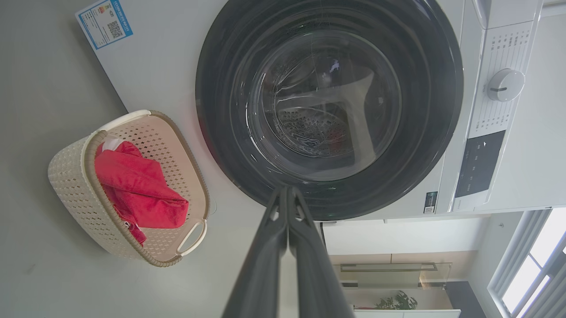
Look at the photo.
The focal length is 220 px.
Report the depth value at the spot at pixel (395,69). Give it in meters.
~0.360 meters
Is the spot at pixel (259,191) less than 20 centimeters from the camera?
Nope
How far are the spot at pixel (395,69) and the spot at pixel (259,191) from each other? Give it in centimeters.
~34.6 centimeters
